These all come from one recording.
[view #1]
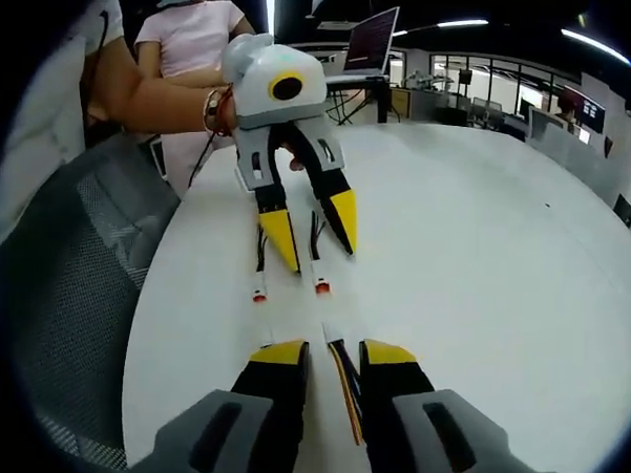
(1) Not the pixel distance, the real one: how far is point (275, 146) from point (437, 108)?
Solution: Around 4858 mm.
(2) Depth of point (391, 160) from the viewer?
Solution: Around 346 mm.
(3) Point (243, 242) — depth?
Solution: Around 218 mm.
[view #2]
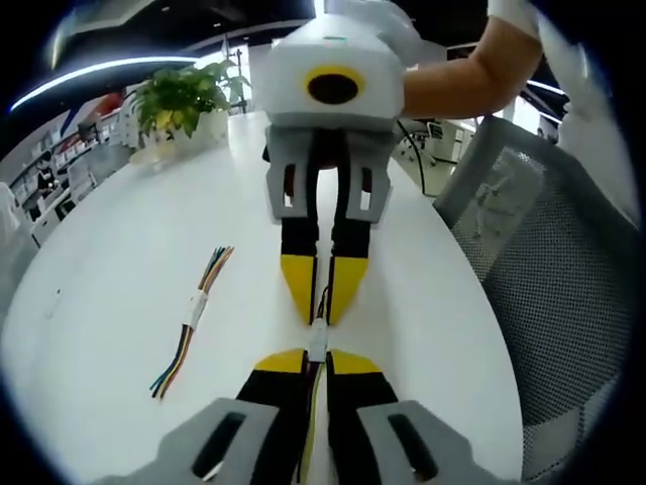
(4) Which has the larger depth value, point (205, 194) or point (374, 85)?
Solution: Point (205, 194).
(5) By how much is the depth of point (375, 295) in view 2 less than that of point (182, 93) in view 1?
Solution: 44 mm.
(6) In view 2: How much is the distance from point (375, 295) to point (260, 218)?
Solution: Around 161 mm.
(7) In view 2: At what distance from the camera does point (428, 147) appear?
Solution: Around 2759 mm.
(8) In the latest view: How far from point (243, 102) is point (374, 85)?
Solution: Around 2208 mm.
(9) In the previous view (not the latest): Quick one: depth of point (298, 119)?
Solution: Around 181 mm.
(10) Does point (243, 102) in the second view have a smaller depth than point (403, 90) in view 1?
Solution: Yes.
